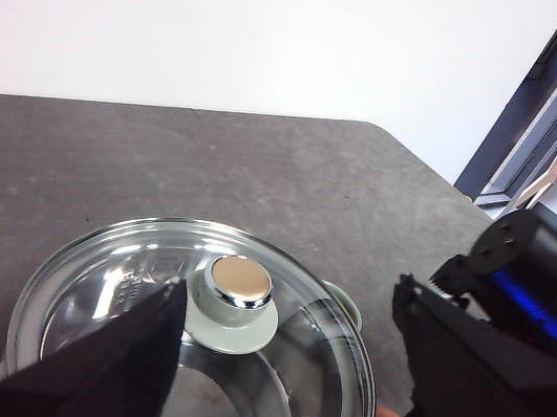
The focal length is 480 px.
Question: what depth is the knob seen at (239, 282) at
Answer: About 29.7 cm.

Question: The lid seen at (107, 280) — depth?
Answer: Estimated at 36.2 cm.

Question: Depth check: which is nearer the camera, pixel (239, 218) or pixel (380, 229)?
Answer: It's pixel (239, 218).

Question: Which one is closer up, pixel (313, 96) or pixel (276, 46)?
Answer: Pixel (276, 46) is the nearer one.

